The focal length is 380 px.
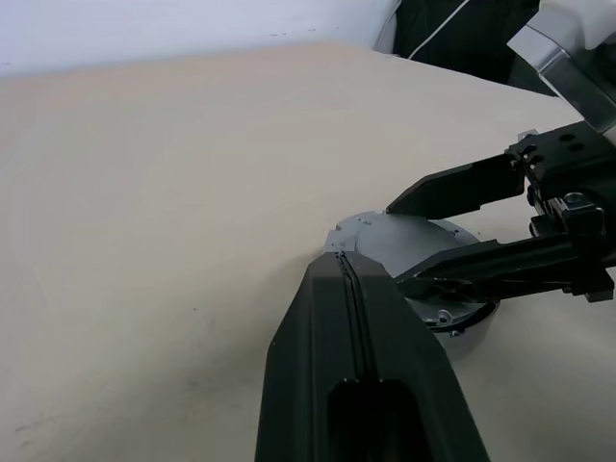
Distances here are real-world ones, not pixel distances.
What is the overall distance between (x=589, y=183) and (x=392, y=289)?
11.5 centimetres

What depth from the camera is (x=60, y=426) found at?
0.476 feet

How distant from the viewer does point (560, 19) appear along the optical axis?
4.61 inches

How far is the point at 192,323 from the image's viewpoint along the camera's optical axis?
0.625 feet

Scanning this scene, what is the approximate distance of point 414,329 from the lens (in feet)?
0.216

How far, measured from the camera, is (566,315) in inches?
8.16

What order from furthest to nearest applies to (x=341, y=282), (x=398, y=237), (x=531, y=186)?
(x=398, y=237), (x=531, y=186), (x=341, y=282)

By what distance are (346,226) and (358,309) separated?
0.482ft

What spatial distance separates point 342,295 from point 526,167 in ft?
0.441

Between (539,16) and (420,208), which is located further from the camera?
(420,208)

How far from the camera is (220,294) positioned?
0.684 feet

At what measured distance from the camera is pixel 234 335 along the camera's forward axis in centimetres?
18.6

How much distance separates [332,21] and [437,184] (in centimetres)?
77.0

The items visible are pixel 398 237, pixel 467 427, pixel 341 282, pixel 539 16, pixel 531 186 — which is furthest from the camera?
pixel 398 237

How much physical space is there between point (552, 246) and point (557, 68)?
0.062 m

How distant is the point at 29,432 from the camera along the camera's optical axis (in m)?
0.143

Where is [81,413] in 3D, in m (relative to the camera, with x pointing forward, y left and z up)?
(0.150, 0.090, -0.072)

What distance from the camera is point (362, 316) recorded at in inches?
2.65

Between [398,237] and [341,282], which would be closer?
[341,282]

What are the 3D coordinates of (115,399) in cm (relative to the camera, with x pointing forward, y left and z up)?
(15.6, 7.9, -6.9)

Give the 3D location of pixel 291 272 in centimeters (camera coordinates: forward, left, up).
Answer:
(22.5, 0.9, -2.4)

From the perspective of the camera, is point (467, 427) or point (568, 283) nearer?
point (467, 427)

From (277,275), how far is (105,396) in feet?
0.338
